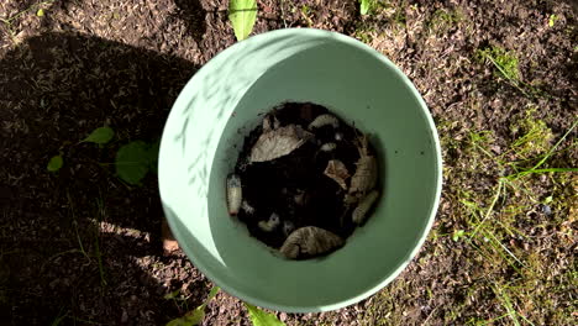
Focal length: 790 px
- Measure the width of the green bucket from the image. Tell me briefly.
- I'd put it at 21.0cm.
- How far away does the green bucket sit from the point where this was shot? Tell me briefly.
- Estimated at 63.0cm.
